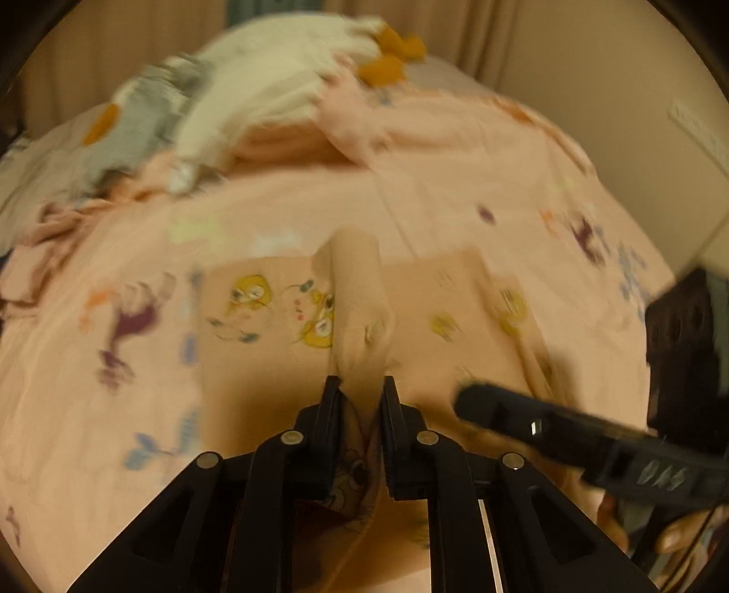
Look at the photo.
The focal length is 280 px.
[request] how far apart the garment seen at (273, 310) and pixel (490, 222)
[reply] 0.266 meters
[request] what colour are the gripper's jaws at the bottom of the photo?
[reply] the gripper's jaws are black.
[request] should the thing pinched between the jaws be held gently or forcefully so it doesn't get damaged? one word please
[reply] gently
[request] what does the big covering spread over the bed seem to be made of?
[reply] it looks like it's made of soft fabric.
